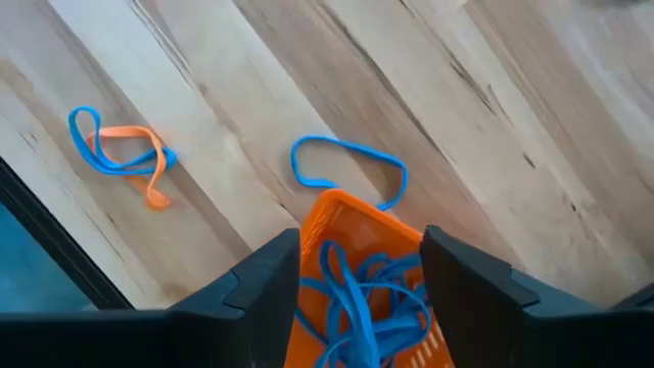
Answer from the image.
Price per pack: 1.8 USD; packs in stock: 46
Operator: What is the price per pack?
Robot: The price per pack is 1.8 USD.
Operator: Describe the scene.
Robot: An orange basket holding blue bands sits between two dark gripper fingers on a wood-grain surface. A loose blue band lies just beyond the basket, and a blue band and an orange band lie tangled together to the left.
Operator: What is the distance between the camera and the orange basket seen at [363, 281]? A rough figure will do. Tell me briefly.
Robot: 201 mm, roughly.
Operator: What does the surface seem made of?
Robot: Wood or wood-look planks
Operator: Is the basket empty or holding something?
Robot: Holding several blue bands
